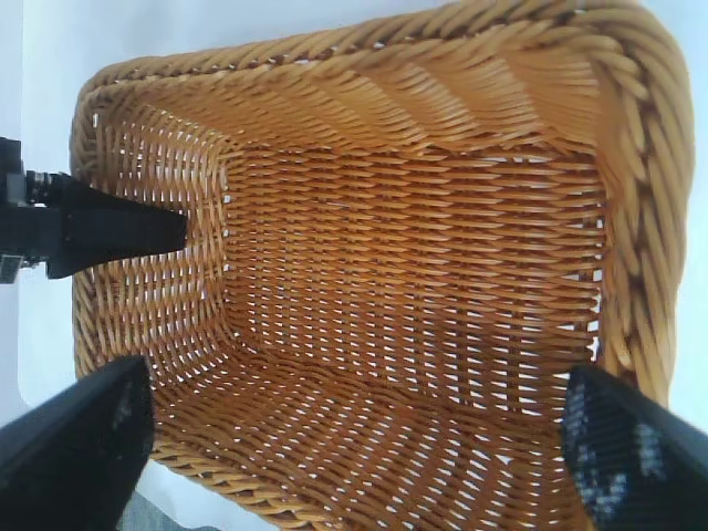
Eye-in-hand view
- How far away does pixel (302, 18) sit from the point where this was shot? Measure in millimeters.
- 351 millimeters
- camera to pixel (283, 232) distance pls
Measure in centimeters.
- 34.9 centimeters
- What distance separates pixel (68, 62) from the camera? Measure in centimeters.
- 53.6 centimeters
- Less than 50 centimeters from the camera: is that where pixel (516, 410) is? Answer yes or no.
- yes
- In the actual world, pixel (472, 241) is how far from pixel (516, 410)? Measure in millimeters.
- 85 millimeters
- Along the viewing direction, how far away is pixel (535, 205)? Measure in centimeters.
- 26.5 centimeters
